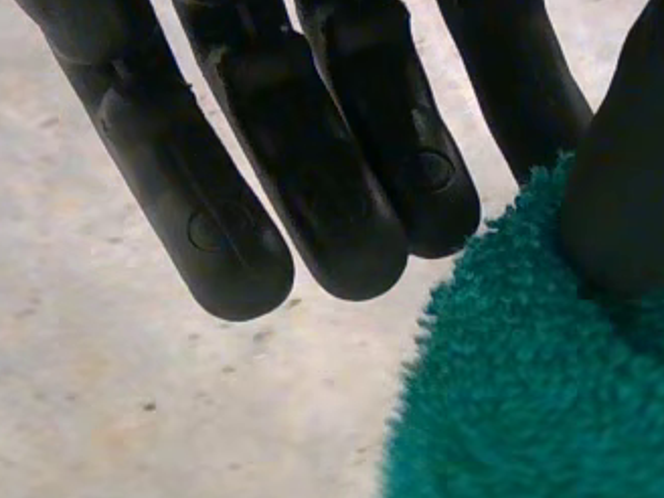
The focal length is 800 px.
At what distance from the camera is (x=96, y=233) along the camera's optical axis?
2.439 feet

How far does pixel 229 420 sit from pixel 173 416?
0.147ft

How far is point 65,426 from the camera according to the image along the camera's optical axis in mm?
647

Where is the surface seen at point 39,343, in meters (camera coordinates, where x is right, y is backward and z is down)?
(-0.237, -0.689, 0.079)

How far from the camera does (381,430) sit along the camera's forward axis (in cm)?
62.6

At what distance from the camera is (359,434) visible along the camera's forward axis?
62.5 centimetres

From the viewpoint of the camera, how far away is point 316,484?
606mm

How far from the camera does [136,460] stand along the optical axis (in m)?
0.627

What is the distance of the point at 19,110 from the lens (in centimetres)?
82.6

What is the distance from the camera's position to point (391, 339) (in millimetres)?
667

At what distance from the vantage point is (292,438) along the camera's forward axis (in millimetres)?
627

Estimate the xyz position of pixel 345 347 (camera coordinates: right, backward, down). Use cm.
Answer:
(1.2, -66.6, 8.3)

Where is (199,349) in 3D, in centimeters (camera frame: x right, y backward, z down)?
(-10.7, -67.5, 8.4)
